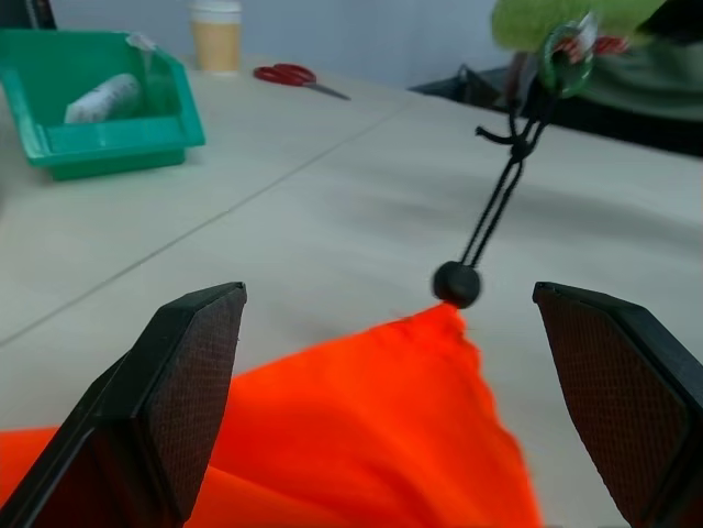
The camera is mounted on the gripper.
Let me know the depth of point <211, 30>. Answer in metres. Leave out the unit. 0.57
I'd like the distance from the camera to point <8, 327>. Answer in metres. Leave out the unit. 0.20
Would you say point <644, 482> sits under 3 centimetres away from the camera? nope
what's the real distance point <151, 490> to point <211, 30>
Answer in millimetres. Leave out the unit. 629
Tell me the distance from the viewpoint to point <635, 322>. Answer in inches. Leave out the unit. 3
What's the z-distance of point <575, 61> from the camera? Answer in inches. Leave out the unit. 6
